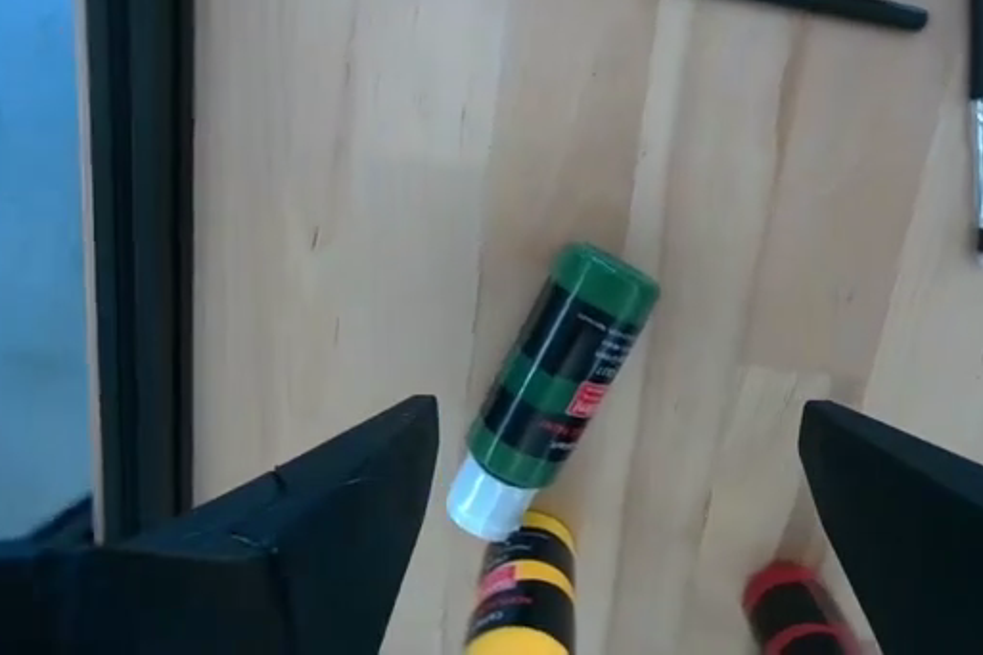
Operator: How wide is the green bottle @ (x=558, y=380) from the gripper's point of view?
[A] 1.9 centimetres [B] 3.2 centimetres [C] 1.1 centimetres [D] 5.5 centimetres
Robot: B
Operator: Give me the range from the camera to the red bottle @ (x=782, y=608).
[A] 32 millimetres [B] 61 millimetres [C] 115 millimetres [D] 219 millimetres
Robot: D
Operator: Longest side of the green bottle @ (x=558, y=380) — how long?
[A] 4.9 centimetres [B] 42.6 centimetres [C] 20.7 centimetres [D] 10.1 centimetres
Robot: D
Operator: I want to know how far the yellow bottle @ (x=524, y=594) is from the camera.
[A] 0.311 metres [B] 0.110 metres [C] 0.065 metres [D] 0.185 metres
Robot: D
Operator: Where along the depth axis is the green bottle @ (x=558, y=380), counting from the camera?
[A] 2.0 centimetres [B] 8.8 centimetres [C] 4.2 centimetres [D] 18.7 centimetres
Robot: D
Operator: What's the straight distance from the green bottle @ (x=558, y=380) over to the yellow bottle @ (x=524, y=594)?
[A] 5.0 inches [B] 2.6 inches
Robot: B
